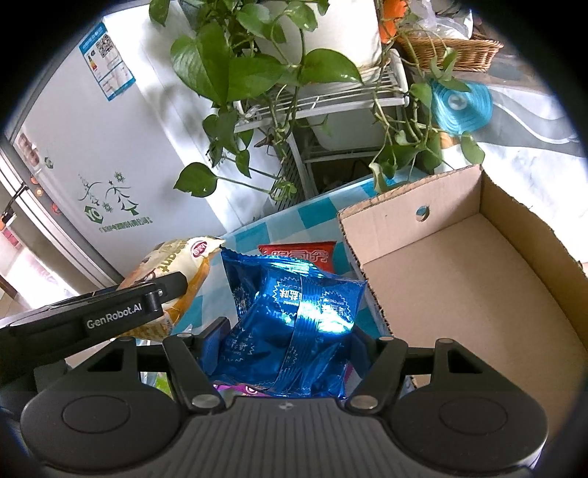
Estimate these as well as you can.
Can you see an open cardboard box? Yes or no? -> Yes
How far off is pixel (230,183) from whoever took this picture? A rough figure will do. -> 0.46m
Give me the range from the camera to the wicker basket. A rough figure will do. -> 0.27m
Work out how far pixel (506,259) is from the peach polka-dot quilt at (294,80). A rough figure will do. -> Can't see any peach polka-dot quilt
closer one? pixel (266,138) / pixel (279,454) -> Pixel (279,454)
The shiny blue snack bag further away than pixel (378,170)? Yes or no? -> No
